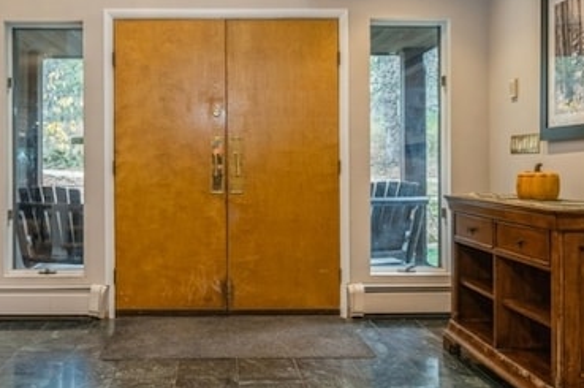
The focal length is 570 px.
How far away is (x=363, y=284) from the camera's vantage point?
4.10m

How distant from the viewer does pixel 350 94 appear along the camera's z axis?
408 cm

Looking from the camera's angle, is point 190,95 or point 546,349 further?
point 190,95

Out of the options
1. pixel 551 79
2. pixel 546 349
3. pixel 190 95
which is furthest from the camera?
pixel 190 95

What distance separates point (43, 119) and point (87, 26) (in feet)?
2.40

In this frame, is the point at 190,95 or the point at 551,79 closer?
the point at 551,79

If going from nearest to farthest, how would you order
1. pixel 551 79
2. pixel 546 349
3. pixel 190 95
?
pixel 546 349, pixel 551 79, pixel 190 95

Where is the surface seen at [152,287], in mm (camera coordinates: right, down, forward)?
(-992, 664, 3952)

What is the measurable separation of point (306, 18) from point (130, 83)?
1318 millimetres

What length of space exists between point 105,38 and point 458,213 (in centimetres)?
257

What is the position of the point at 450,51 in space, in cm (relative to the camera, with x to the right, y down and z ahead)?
(110, -100, 418)

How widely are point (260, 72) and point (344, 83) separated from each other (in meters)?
0.60

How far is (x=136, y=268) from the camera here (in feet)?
12.9

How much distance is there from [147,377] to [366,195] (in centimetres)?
203

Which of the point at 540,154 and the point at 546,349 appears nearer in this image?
the point at 546,349

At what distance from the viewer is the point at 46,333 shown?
3.50m

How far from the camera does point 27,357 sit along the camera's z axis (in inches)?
119

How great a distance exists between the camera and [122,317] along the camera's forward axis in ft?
12.8

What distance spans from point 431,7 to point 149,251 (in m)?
2.62

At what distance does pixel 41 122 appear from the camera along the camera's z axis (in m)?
3.90

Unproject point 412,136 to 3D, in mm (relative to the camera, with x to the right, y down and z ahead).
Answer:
(849, -409, 4226)

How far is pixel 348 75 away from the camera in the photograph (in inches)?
161

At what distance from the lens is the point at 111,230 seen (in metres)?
3.88
